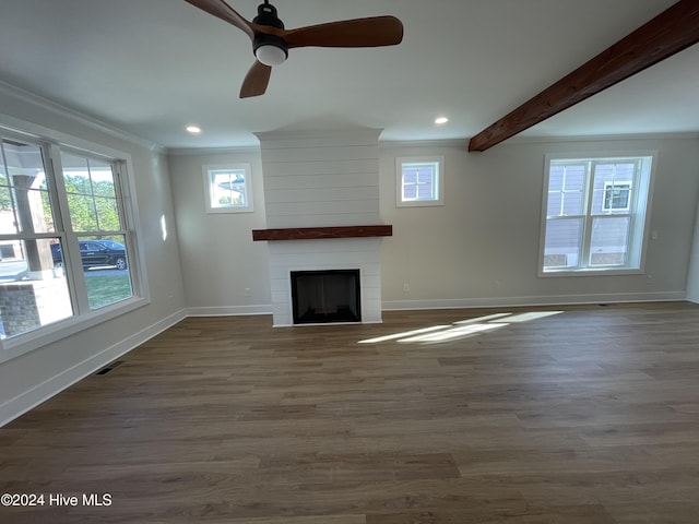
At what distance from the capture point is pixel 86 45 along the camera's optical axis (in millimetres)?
1638

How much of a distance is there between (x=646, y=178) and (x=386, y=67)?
15.6ft

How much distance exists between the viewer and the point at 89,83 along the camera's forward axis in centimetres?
208

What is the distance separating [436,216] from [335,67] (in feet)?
8.83

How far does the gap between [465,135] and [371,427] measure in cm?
384

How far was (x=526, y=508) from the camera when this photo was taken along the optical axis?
4.15 ft

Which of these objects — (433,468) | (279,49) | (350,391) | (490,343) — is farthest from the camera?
(490,343)

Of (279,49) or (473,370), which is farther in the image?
(473,370)

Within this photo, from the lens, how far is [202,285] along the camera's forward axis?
13.9 feet

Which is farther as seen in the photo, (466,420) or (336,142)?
(336,142)

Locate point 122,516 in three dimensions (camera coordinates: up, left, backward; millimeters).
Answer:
(-1245, 1107, -1285)

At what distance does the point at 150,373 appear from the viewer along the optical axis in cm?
259

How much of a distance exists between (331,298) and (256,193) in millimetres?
1986

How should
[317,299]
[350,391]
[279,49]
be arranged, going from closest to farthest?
1. [279,49]
2. [350,391]
3. [317,299]

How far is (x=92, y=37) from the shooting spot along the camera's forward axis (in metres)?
1.57

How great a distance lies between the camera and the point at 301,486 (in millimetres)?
1409

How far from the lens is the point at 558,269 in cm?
426

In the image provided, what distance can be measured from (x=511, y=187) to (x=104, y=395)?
5427 mm

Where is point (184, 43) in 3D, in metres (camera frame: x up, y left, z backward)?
(1.37, 1.04, -1.65)

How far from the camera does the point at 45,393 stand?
223cm

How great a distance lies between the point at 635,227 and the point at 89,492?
6.77 m

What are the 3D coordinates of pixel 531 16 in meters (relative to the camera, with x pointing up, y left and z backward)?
(1.42, -1.05, -1.52)

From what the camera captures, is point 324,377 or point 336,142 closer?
point 324,377
